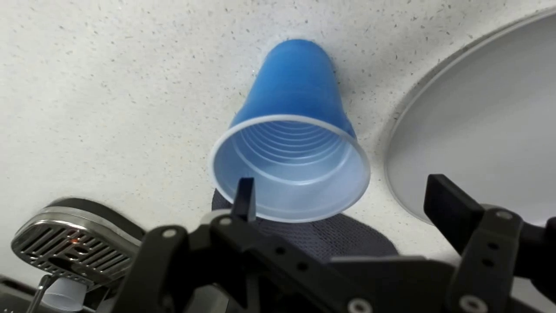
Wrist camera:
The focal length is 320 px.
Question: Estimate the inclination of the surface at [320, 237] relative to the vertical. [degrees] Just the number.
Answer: 39

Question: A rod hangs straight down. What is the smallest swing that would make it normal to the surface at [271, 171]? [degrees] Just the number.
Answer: 65

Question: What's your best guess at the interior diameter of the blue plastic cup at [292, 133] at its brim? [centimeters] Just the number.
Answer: 8.5

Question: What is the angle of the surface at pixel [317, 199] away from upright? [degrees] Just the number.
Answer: 7

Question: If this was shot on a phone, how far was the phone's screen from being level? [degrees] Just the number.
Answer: 45

